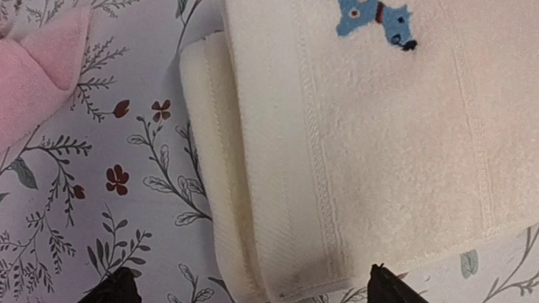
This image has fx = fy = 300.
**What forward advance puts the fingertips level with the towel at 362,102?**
4.6 centimetres

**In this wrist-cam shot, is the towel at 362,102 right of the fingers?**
yep

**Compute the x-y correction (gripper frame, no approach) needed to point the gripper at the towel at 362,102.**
right: 4.3 centimetres, then up: 4.9 centimetres

